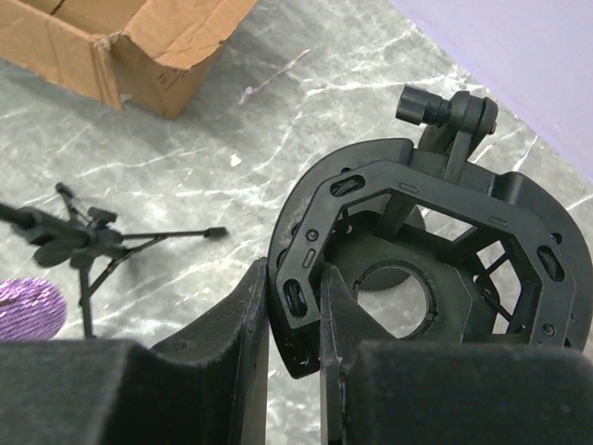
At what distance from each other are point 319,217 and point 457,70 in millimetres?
420

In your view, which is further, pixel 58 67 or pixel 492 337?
pixel 58 67

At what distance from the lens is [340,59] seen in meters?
0.456

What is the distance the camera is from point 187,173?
0.422 meters

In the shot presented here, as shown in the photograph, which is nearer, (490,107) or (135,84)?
(490,107)

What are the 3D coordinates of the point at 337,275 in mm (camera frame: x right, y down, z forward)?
(13, 17, 125)

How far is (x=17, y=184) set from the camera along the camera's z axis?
0.415 metres

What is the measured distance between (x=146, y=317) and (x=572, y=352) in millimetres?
404

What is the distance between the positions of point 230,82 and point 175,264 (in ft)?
0.678

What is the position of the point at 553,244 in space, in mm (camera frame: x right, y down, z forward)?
(77, 7, 116)

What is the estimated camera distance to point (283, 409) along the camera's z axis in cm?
37.7

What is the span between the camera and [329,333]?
0.271 feet

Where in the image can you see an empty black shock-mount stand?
(433,241)

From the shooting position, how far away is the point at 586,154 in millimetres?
420

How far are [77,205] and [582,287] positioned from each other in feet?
1.398

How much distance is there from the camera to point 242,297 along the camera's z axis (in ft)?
0.353

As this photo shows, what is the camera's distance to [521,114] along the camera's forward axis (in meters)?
0.446

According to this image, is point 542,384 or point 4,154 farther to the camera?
point 4,154
